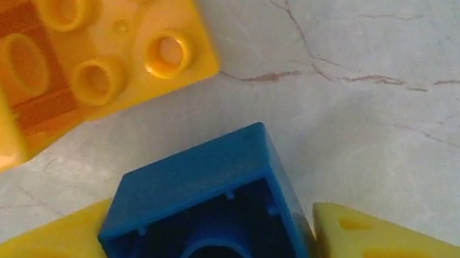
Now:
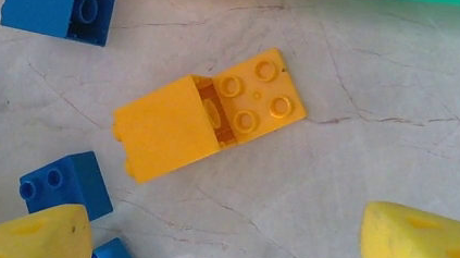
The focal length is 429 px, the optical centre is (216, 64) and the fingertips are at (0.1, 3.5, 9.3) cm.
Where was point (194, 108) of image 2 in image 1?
out of view
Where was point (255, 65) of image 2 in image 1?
out of view
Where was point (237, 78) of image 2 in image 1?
out of view
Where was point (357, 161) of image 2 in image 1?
[304, 148]
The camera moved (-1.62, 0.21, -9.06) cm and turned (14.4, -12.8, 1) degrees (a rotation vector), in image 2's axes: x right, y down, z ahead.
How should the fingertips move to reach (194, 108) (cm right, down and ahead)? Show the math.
Same point in image 1: out of view, so can't triangulate
Depth by eye ≈ 16.4 cm
Right of the camera = (x - centre x) * depth / focal length = (194 - 216) * 16.4 / 429 = -0.8 cm
Down from the camera = (y - centre y) * depth / focal length = (108 - 64) * 16.4 / 429 = 1.7 cm
Offset = (right, down, depth) - fingertips = (-0.8, 1.7, 16.4) - (0.1, 3.5, 9.3) = (-0.9, -1.8, 7.1) cm
Between the fingers? no
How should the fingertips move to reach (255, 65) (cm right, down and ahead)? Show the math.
Same point in image 1: out of view, so can't triangulate
Depth by eye ≈ 17.8 cm
Right of the camera = (x - centre x) * depth / focal length = (255 - 216) * 17.8 / 429 = 1.6 cm
Down from the camera = (y - centre y) * depth / focal length = (65 - 64) * 17.8 / 429 = 0.0 cm
Offset = (right, down, depth) - fingertips = (1.6, 0.0, 17.8) - (0.1, 3.5, 9.3) = (1.5, -3.5, 8.5) cm
Between the fingers? no
